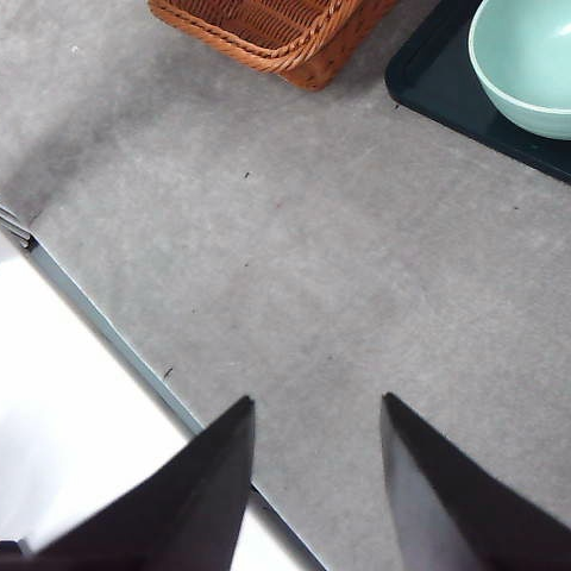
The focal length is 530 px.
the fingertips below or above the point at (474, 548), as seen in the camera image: Above.
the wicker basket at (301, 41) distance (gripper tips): 29.7 cm.
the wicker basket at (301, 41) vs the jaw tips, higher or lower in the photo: Higher.
